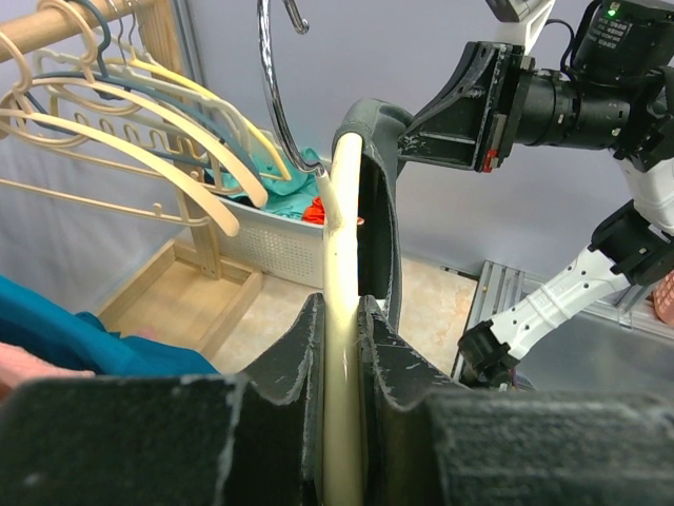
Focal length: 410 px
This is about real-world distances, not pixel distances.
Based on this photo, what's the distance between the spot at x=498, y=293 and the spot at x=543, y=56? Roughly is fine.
roughly 47 cm
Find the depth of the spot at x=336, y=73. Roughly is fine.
roughly 82 cm
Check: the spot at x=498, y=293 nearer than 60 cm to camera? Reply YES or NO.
NO
